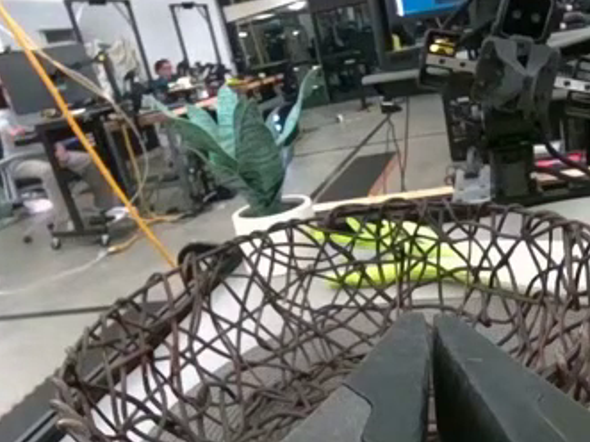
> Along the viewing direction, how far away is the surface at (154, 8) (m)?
5.989 metres
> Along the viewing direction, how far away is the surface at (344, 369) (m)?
0.446 metres
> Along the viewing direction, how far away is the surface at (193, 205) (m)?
5.255 metres
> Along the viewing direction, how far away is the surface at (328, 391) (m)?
0.429 metres
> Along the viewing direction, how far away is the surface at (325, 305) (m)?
0.476 metres
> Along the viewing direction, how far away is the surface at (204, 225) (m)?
4.631 metres
